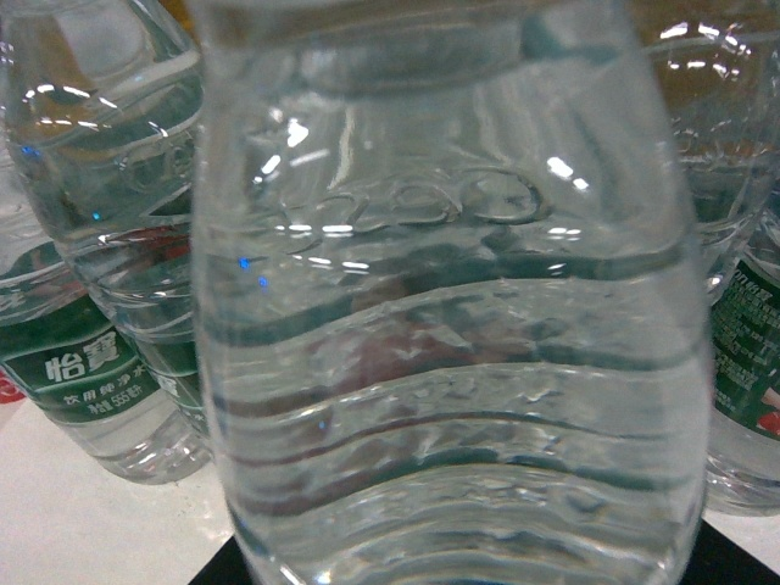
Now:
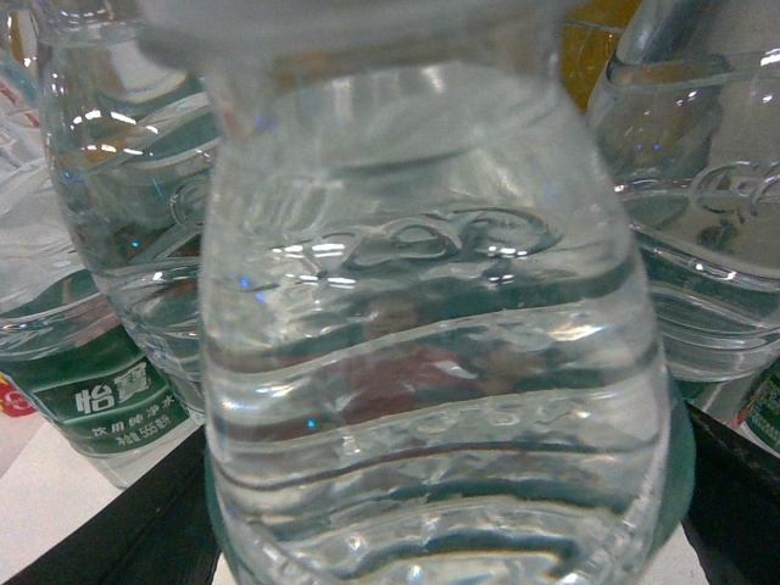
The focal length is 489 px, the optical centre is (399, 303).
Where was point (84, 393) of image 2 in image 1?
[54, 361]
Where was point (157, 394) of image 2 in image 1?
[128, 363]
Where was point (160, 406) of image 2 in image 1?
[131, 375]
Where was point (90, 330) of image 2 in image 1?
[57, 299]
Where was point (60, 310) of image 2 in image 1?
[26, 277]
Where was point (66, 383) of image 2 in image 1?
[36, 351]
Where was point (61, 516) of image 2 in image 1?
[40, 487]
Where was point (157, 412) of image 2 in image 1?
[129, 381]
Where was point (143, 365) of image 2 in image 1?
[112, 334]
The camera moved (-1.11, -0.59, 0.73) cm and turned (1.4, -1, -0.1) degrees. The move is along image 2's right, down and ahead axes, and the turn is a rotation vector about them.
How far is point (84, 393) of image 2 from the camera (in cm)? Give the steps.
In image 1: (54, 361)
Lens distortion: small
Corrected for the turn = (54, 361) rotated by (-1.4, 1, 0.1) degrees = (65, 372)
Parallax in y = 372 - 393 = -21 px
Pixels from centre = 372 - 303 = 69 px
Depth = (focal length * move down - pixels from centre * move ahead) / parallax = (489 * (-0.59) - 69 * 0.73) / (-21) = (-288.51 - 50.37) / (-21) = -338.88 / (-21) = 16.1 cm
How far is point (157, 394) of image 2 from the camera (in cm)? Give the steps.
In image 1: (128, 363)
Lens distortion: small
Corrected for the turn = (128, 363) rotated by (-1.4, 1, 0.1) degrees = (138, 374)
Parallax in y = 374 - 394 = -20 px
Pixels from centre = 374 - 303 = 71 px
Depth = (focal length * move down - pixels from centre * move ahead) / parallax = (489 * (-0.59) - 71 * 0.73) / (-20) = (-288.51 - 51.83) / (-20) = -340.34 / (-20) = 17.0 cm
